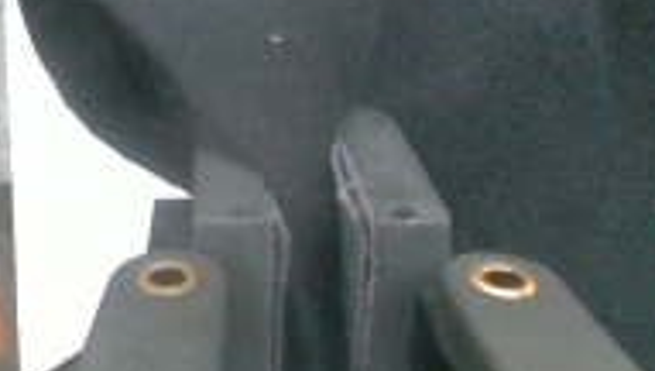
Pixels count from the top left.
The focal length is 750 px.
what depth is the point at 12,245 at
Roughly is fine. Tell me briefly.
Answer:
It's roughly 30 centimeters from the lens.
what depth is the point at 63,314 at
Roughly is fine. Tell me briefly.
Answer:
It's roughly 17 centimeters from the lens.
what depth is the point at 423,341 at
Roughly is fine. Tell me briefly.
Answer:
It's roughly 8 centimeters from the lens.
